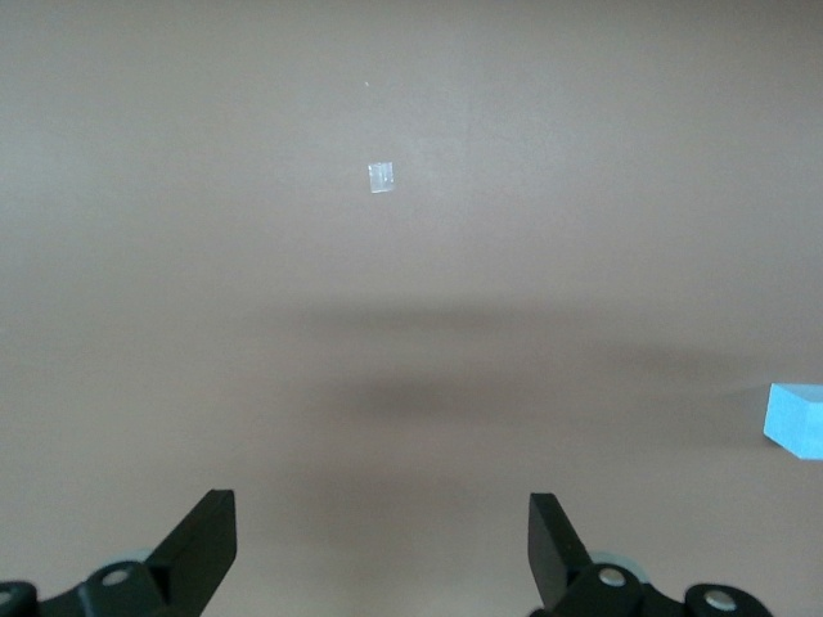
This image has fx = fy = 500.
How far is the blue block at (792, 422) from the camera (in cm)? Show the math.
Real size: about 7.5 cm
Endpoints: (792, 383), (792, 454)
Apparent size = 454 - 383 = 71 px
Distance = focal length * real size / apparent size = 500 * 7.5 / 71 = 52.8 cm
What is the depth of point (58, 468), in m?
0.613
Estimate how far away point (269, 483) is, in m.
0.604
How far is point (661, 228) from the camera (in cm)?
51.5
